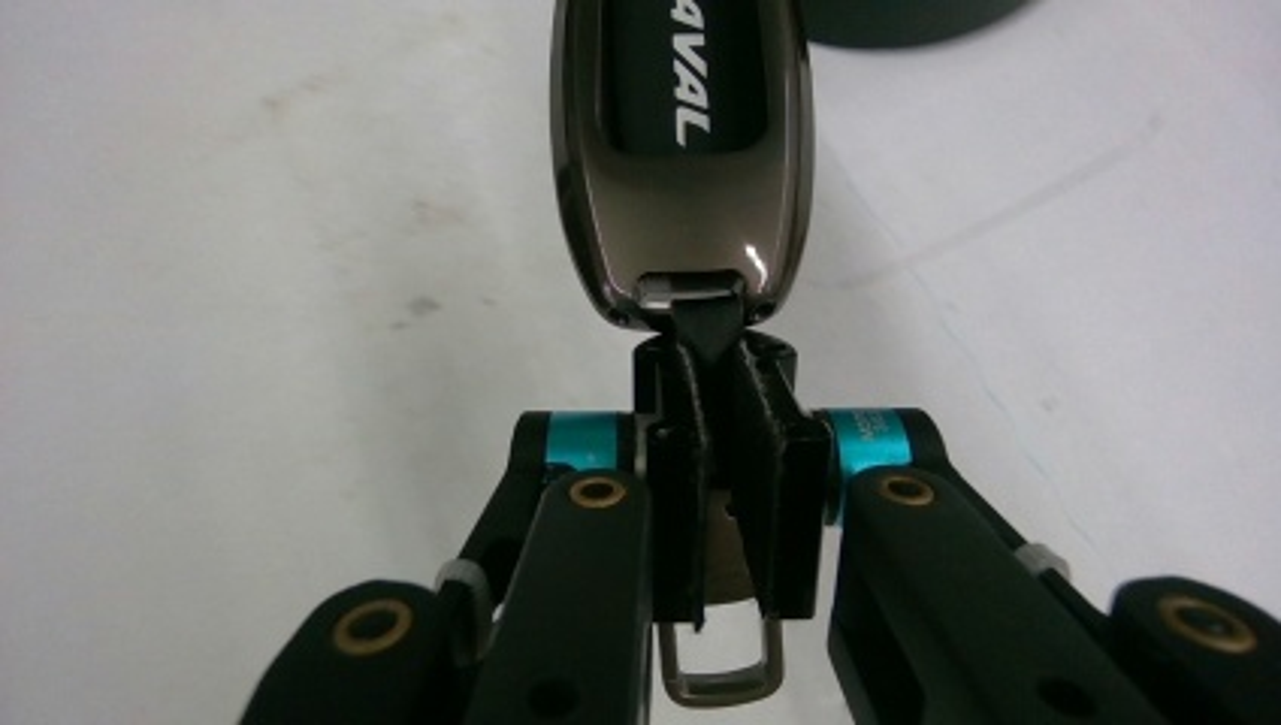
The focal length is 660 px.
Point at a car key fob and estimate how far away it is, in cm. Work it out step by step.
Position in the image: (681, 125)
Edge pixels: (557, 164), (811, 164)
Apparent span = 811 - 557 = 254 px
Actual span ≈ 3.6 cm
Distance = focal length · actual span / apparent span = 660 · 3.6 / 254 = 9.4 cm
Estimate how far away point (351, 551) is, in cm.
18.9
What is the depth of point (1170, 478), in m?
0.18
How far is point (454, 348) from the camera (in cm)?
20.2
